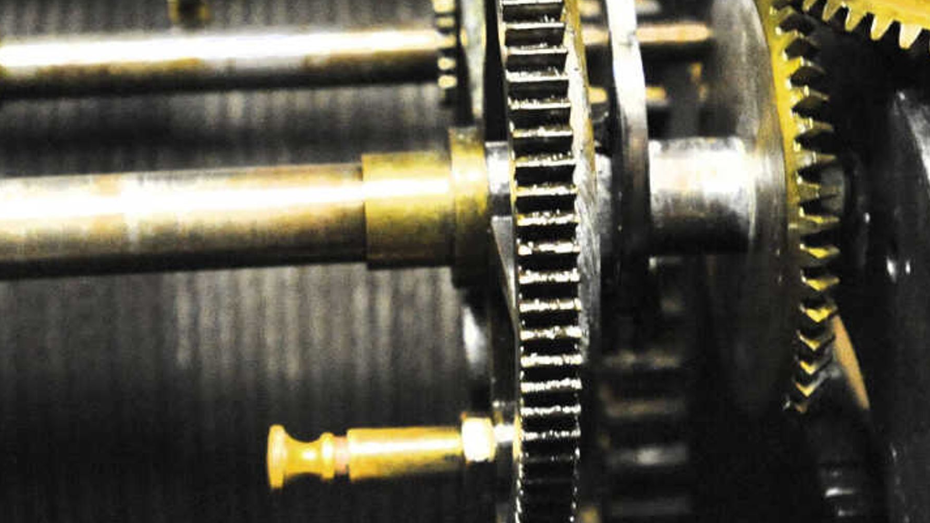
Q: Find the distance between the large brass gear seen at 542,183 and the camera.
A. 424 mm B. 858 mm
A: B
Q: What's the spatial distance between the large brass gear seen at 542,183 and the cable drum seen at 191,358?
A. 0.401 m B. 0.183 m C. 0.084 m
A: A
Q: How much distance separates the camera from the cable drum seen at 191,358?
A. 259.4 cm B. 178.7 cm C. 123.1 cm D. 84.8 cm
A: C
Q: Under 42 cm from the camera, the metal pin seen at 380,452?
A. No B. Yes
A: A
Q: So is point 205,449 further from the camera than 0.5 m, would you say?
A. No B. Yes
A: B
